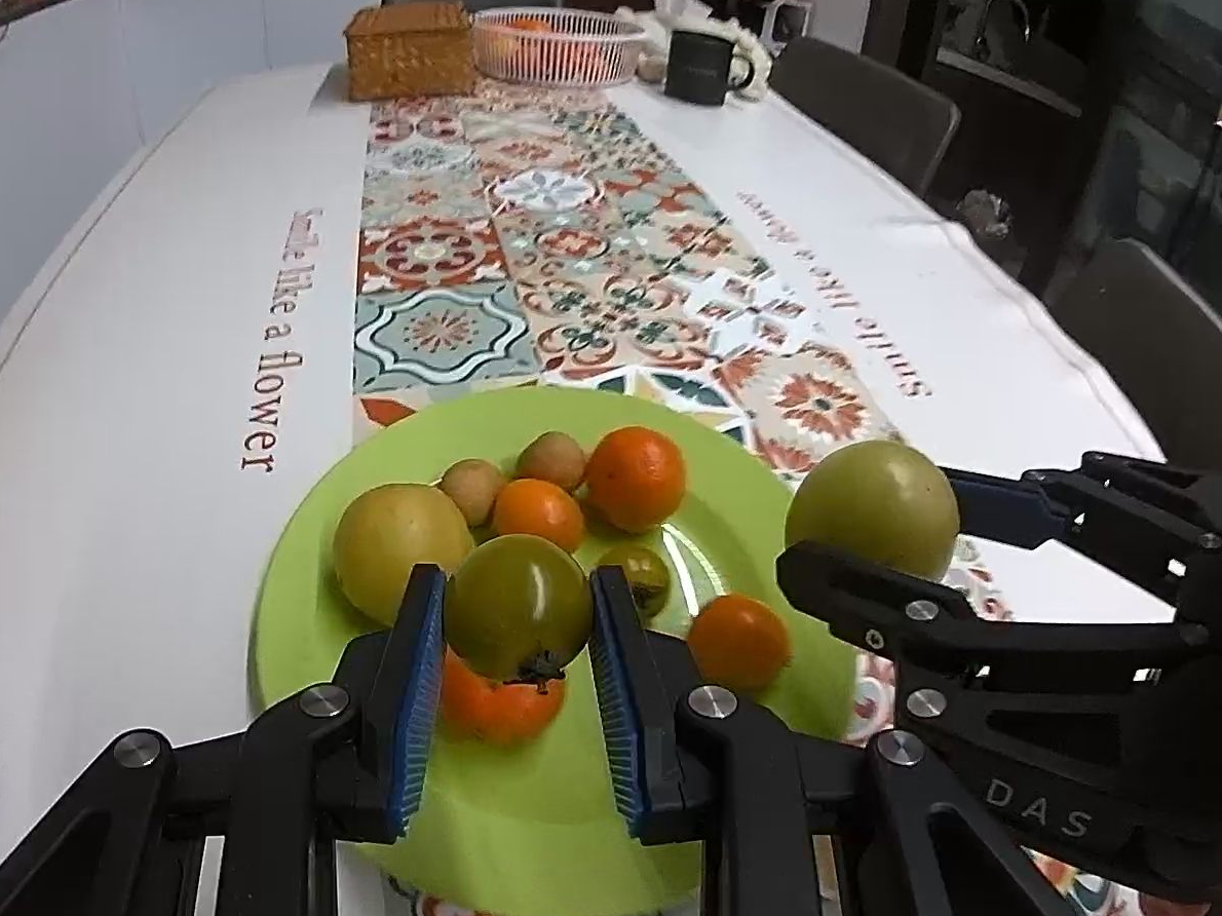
Query: Facing the same way as the lens, would the large green round fruit at (874, 509) be off to your right or left?
Result: right
Query: In a top-bottom mirrored copy of this photo, which side shows the large green round fruit at (874, 509), right or left?
Result: right
